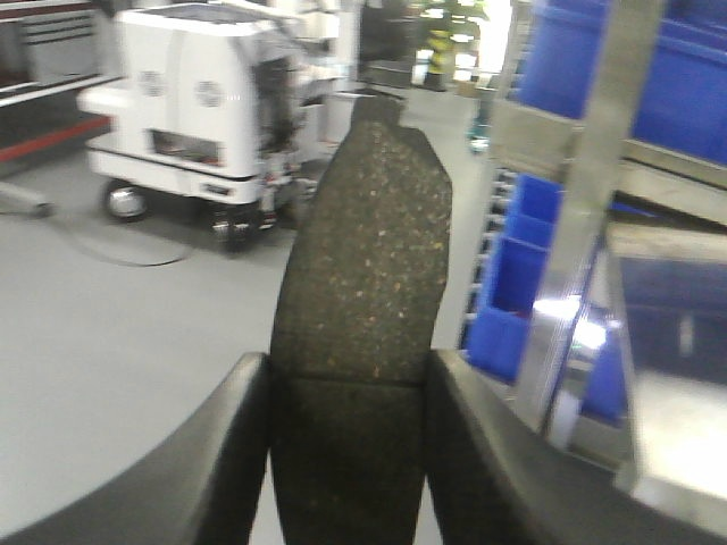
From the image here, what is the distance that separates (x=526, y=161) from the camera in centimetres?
90.3

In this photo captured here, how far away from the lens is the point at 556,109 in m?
0.934

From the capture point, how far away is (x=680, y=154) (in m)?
0.844

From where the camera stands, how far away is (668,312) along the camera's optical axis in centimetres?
58.2

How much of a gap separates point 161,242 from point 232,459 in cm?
221.6

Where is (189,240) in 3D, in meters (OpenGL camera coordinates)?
(-0.639, 0.030, -2.202)

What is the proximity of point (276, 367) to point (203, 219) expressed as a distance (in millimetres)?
2309

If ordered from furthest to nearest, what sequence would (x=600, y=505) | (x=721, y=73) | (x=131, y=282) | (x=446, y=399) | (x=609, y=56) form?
(x=131, y=282), (x=721, y=73), (x=609, y=56), (x=446, y=399), (x=600, y=505)

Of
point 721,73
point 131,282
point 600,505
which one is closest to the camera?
point 600,505

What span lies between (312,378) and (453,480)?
34 millimetres

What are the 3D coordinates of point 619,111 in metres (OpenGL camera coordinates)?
(0.372, 0.189, -0.784)

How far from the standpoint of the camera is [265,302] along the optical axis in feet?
6.223

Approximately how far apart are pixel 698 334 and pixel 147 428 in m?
1.267

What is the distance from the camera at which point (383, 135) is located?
12.6 cm

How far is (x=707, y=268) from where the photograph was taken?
0.684 meters

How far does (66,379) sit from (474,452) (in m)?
1.693

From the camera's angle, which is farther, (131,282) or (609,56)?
(131,282)

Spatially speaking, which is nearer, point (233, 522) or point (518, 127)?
point (233, 522)

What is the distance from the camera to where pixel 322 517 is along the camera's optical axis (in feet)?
0.382

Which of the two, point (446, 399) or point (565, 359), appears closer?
point (446, 399)

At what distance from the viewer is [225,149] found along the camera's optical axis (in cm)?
194.7

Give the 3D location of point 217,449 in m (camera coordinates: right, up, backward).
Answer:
(-0.019, -0.029, -0.081)
